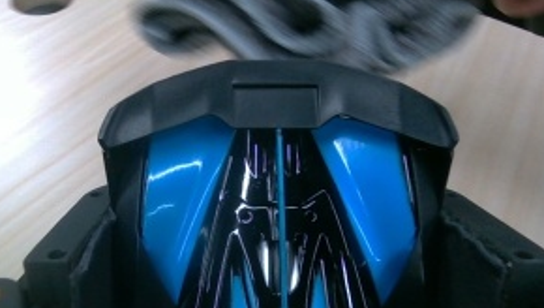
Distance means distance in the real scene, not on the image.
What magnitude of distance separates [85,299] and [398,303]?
2.07 inches

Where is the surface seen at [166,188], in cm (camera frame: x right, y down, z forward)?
(-1.9, 0.6, 7.2)

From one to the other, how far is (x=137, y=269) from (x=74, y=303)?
0.040 ft

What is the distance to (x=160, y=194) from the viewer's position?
0.235ft

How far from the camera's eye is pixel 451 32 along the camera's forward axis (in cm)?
18.0

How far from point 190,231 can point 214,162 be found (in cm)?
1.3

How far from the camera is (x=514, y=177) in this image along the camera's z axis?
0.282 meters

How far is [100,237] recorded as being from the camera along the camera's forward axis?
6.9 centimetres

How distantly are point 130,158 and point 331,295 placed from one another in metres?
0.043

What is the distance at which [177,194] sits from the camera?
72mm

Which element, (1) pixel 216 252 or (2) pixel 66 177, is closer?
(1) pixel 216 252

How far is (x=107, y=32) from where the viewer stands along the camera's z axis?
1.032ft

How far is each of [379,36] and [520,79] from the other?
245 mm

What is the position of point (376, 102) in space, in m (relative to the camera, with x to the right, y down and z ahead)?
(0.018, -0.009, 0.076)

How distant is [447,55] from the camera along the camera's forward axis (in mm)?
368

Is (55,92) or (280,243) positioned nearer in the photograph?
(280,243)

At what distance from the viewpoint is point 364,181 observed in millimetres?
74

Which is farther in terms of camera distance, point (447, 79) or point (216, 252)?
point (447, 79)

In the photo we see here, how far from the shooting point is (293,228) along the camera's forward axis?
72 millimetres

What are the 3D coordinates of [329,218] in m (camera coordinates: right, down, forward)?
(0.010, 0.011, 0.073)

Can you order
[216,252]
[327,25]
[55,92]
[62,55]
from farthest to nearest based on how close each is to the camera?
[62,55] > [55,92] > [327,25] > [216,252]

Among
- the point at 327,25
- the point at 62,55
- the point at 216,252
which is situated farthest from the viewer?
the point at 62,55

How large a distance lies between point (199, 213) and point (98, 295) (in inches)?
0.90
